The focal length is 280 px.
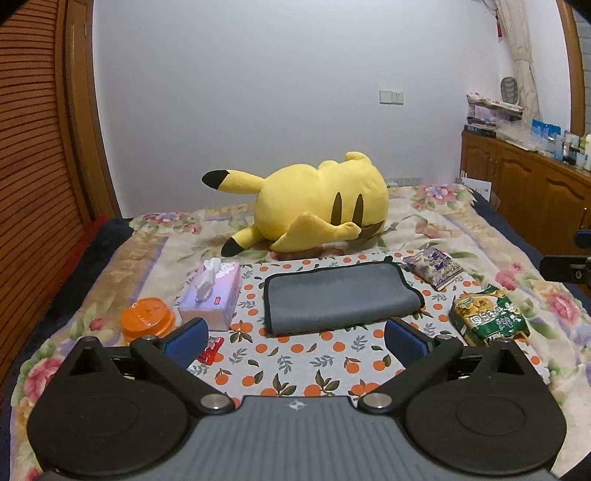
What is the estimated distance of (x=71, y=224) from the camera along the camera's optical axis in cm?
66.9

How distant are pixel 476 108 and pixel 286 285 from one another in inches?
75.20

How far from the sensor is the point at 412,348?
0.354 feet

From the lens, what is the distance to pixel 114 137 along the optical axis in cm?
149.5

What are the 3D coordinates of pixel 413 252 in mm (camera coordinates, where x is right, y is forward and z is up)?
(311, 698, 8)

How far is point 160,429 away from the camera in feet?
0.147

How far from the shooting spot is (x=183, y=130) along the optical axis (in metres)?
1.555

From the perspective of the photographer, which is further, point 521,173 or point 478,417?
point 521,173

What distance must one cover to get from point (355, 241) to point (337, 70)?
4.271 feet

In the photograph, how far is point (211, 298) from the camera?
19.27 inches

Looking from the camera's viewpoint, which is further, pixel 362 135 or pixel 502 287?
pixel 362 135

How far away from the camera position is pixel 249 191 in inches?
28.92

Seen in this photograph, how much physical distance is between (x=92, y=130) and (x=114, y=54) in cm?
56.9

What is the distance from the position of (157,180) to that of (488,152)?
2284 mm

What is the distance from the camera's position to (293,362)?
1.400 ft

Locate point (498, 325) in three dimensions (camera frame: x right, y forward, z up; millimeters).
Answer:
(360, 388, -126)

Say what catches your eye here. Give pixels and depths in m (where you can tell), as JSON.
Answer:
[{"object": "wooden cabinet", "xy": [535, 195]}, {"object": "orange-patterned cloth", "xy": [295, 355], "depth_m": 0.440}, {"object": "green snack bag", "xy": [487, 318], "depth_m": 0.407}, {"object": "purple snack bag", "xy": [434, 268], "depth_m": 0.579}, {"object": "tissue box", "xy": [212, 296], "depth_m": 0.495}, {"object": "yellow plush toy", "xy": [317, 207]}]

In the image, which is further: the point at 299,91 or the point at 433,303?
the point at 299,91
